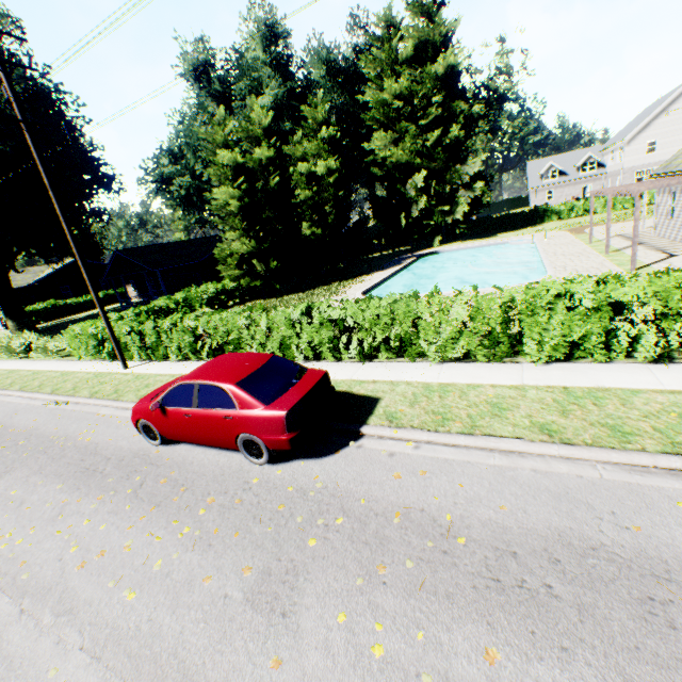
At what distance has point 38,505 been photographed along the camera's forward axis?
21.0ft

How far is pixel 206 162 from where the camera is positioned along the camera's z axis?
35.3 meters

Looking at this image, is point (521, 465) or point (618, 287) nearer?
point (521, 465)

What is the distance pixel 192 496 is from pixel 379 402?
4007 millimetres

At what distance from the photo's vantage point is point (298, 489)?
553 cm

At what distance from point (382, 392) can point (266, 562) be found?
4.33 metres

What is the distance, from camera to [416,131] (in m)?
36.5

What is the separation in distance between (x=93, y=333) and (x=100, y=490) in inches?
472

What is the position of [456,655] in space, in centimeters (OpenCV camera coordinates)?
(105, 286, 309)

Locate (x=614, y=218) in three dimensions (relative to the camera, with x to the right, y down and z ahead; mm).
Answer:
(25349, -11316, 31625)

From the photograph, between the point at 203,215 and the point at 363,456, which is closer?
the point at 363,456

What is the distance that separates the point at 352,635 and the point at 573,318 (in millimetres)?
6995

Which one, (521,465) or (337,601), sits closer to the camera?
(337,601)

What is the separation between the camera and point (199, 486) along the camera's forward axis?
6074 millimetres

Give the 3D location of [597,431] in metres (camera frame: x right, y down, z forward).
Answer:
(4.03, 1.42, 5.37)

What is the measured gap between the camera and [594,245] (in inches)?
832

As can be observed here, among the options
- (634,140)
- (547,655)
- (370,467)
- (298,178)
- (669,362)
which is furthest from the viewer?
(634,140)

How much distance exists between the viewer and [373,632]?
3.39 metres

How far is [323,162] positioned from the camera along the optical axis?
33406 millimetres

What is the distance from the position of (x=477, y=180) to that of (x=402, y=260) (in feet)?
46.3

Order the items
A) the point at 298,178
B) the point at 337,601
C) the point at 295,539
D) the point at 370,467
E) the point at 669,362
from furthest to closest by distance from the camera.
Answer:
1. the point at 298,178
2. the point at 669,362
3. the point at 370,467
4. the point at 295,539
5. the point at 337,601

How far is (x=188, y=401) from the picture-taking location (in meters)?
6.75

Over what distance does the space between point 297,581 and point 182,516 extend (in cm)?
245
